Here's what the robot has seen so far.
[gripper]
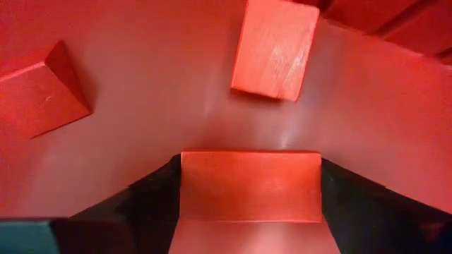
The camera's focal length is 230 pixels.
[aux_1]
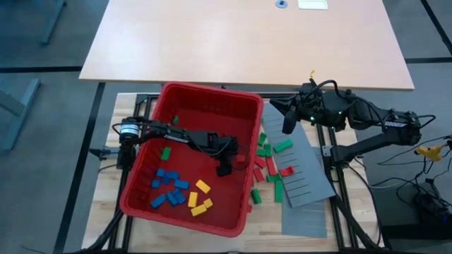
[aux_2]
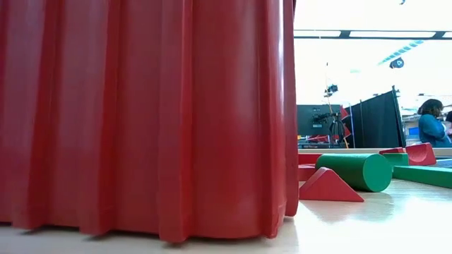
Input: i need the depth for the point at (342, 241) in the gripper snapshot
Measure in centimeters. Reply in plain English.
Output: The point at (342, 241) in the gripper snapshot is at a depth of 8.4 centimetres.
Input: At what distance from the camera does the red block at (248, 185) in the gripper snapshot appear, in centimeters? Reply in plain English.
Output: From the lens, the red block at (248, 185) in the gripper snapshot is about 9.6 centimetres away.
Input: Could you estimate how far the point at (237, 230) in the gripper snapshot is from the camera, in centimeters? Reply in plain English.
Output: The point at (237, 230) in the gripper snapshot lies at roughly 10.8 centimetres from the camera.
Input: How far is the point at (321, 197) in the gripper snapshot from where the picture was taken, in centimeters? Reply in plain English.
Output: From the lens, the point at (321, 197) in the gripper snapshot is about 9.7 centimetres away.
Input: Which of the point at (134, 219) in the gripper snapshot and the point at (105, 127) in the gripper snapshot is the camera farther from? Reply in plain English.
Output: Checking the point at (134, 219) in the gripper snapshot against the point at (105, 127) in the gripper snapshot, the farther from the camera turns out to be the point at (105, 127) in the gripper snapshot.
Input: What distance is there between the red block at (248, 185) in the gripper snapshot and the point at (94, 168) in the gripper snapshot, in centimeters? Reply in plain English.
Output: The straight-line distance between the red block at (248, 185) in the gripper snapshot and the point at (94, 168) in the gripper snapshot is 7.0 centimetres.
